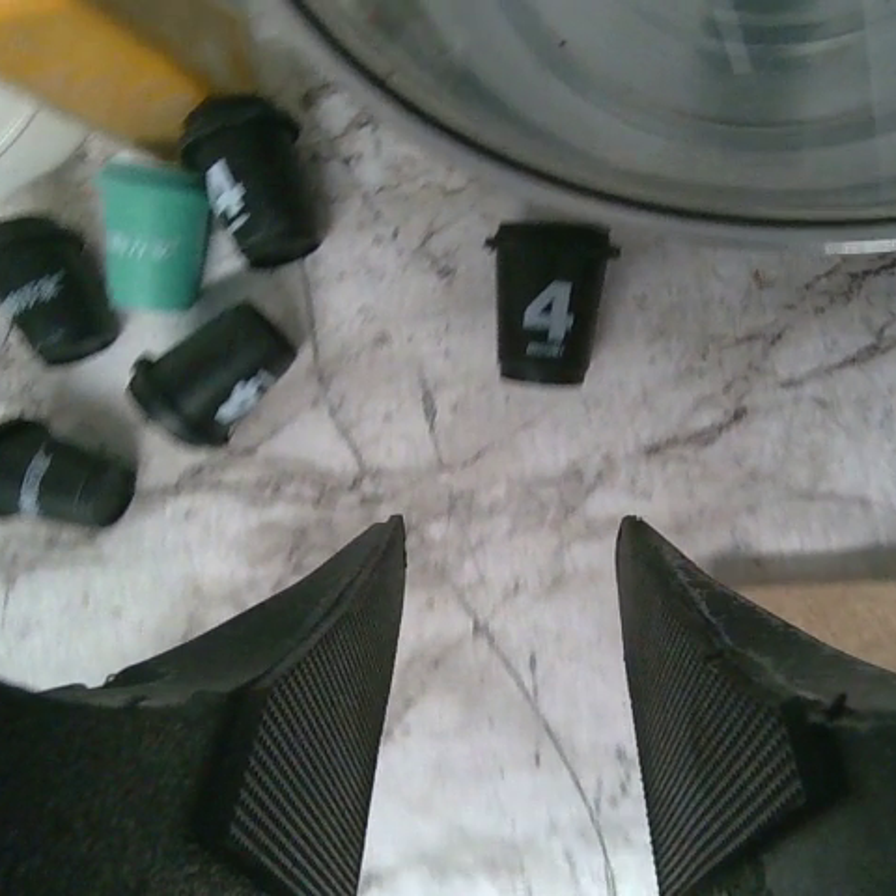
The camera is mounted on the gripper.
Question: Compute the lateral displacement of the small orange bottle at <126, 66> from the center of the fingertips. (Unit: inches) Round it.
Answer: Left by 4 inches

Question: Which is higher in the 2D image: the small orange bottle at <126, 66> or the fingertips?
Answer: The small orange bottle at <126, 66>

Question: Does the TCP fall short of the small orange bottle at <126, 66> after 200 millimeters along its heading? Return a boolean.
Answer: False

